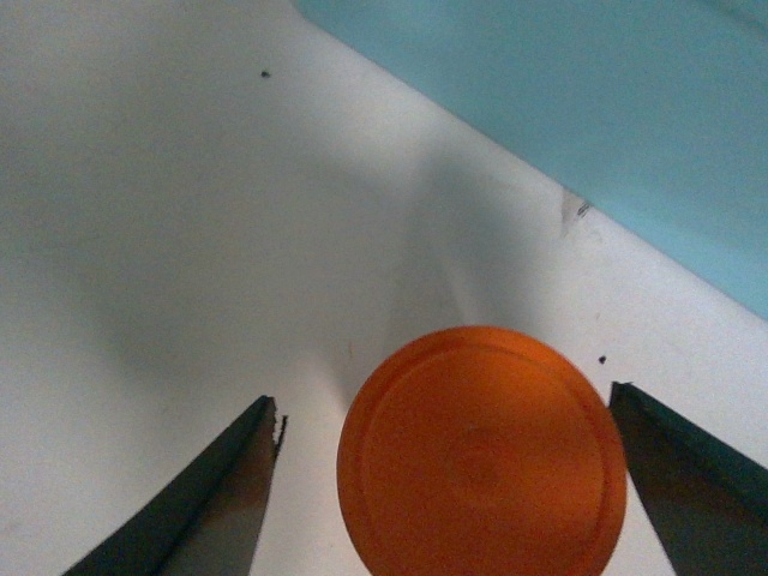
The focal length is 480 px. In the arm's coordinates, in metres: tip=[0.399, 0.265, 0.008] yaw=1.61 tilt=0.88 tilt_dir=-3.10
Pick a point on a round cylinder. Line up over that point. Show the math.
Round cylinder: pixel (483, 456)
Going straight down, the gripper lands at: (421, 400)
Offset right in the picture ≈ 0.008 m
Offset up in the picture ≈ -0.011 m
Picture right, in the arm's axes = (cos(yaw), sin(yaw)) = (cos(1.61), sin(1.61)) = (-0.039, 0.999)
Picture up, in the arm's axes = (-sin(yaw), cos(yaw)) = (-0.999, -0.039)
Move = offset right × picture right + offset up × picture up = 0.008 × (-0.039, 0.999) + (-0.011) × (-0.999, -0.039) = (0.011, 0.008) m
New position = tip + move = (0.399, 0.265) + (0.011, 0.008) = (0.410, 0.273) m
Distance to move = √(0.011² + 0.008²) = 0.014 m
Lined up to begin with (within 0.02 m)? 0.014 < 0.02, so yes
